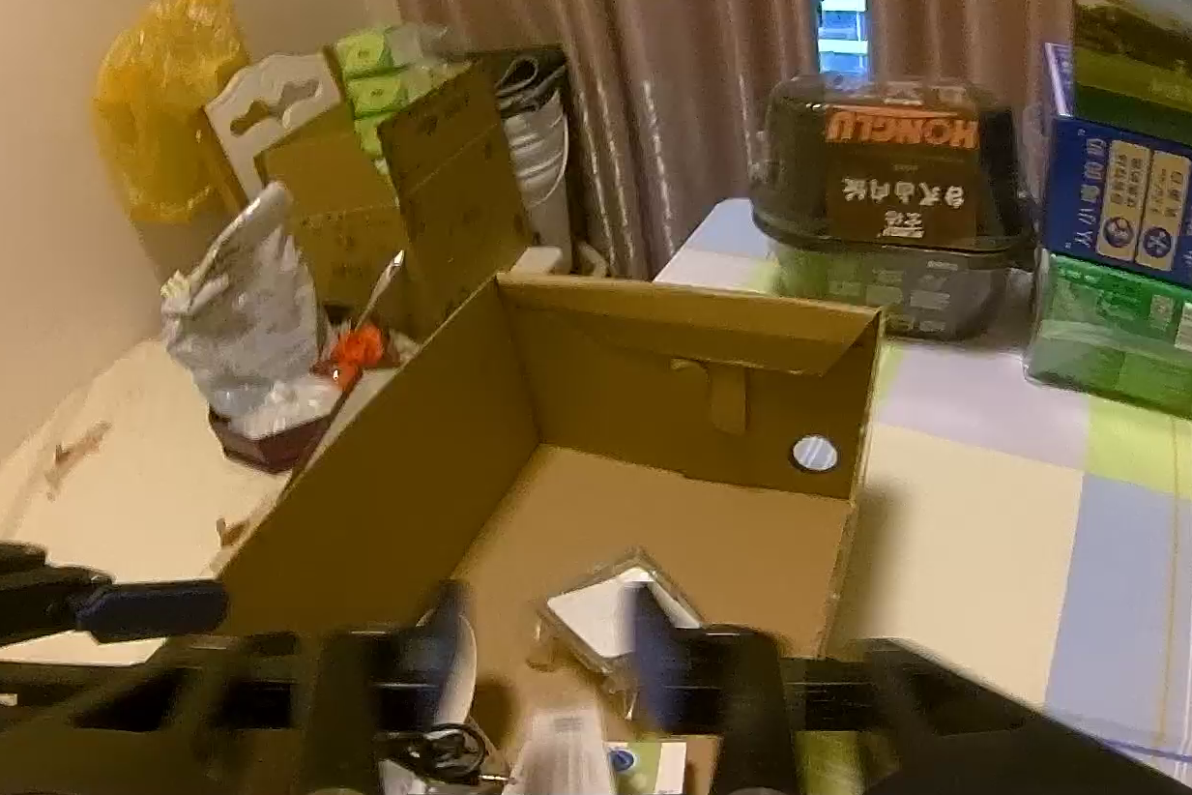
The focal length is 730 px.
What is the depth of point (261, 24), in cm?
142.2
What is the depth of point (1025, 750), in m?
0.057
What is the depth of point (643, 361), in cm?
38.3
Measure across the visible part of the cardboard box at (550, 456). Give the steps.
Physical size ~ 22.9 cm
Opposite edges: (515, 731), (574, 280)
Apparent size = sqrt((574 - 515)**2 + (731 - 280)**2) = 455 px
